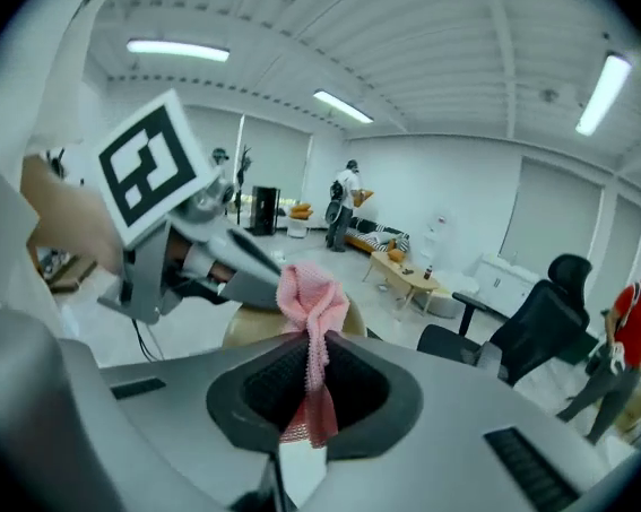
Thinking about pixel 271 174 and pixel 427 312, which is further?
pixel 271 174

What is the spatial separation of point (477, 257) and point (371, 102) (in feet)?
9.956

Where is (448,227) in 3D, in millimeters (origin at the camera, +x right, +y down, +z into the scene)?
(2271, -481, 2592)

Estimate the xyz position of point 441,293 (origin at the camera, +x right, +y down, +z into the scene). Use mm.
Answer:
(1448, 461, 1785)

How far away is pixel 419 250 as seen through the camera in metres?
2.899

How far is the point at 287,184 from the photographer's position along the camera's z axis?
3.937 m

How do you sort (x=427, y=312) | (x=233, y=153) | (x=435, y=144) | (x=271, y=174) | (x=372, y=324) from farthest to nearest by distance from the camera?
(x=271, y=174)
(x=233, y=153)
(x=435, y=144)
(x=427, y=312)
(x=372, y=324)

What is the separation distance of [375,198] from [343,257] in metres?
1.659

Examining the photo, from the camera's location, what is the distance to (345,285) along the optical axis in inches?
89.11

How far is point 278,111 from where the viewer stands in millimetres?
2887

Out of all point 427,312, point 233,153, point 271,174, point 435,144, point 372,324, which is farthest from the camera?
point 271,174

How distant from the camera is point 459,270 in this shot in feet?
8.154

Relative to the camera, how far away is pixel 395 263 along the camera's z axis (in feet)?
6.502

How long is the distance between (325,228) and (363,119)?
3010 mm

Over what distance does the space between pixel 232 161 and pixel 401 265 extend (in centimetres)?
366.2

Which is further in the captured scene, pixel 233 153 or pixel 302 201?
pixel 302 201

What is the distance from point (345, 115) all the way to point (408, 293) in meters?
3.754

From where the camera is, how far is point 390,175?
334.5 cm

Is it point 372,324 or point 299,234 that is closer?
point 372,324

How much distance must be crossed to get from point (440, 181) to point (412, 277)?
7.209 feet

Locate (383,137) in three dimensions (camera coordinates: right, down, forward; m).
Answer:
(1.478, -2.737, 3.303)

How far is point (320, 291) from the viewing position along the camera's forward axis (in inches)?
4.17

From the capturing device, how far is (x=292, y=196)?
13.617 ft
